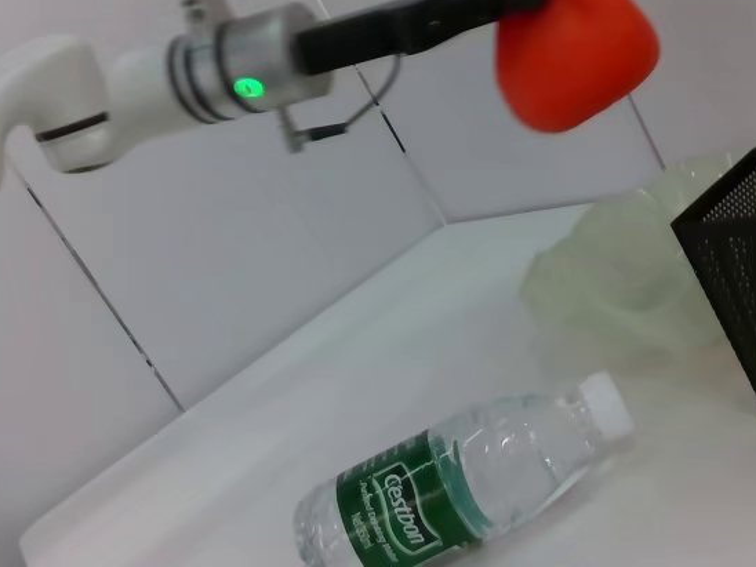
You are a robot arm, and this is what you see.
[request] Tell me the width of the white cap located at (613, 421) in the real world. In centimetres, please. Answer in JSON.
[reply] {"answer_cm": 1.6}
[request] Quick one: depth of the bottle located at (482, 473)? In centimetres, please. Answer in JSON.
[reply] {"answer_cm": 40.9}
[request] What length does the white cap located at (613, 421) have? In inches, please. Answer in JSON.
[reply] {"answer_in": 1.3}
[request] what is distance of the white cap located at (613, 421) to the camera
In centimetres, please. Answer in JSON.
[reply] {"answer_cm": 41.3}
